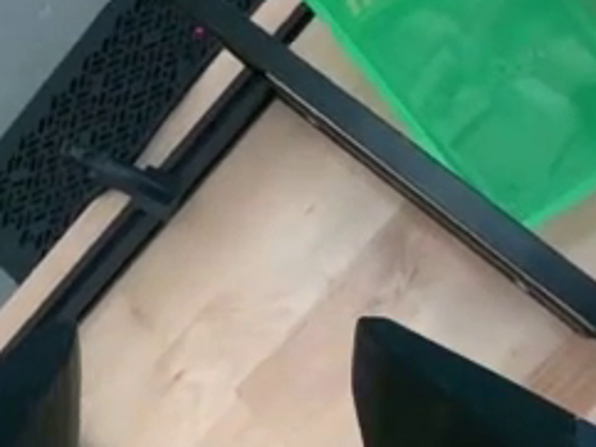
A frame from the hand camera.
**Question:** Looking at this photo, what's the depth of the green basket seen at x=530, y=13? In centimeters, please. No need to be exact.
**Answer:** 41 cm

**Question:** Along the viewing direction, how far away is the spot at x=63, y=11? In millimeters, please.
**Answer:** 1480 mm

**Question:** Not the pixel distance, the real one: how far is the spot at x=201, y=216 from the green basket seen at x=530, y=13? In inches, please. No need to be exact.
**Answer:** 8 in

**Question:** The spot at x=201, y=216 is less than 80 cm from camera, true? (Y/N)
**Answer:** Y

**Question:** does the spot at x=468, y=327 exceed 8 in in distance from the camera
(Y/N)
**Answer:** Y

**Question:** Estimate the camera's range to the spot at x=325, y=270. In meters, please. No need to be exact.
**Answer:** 0.45 m

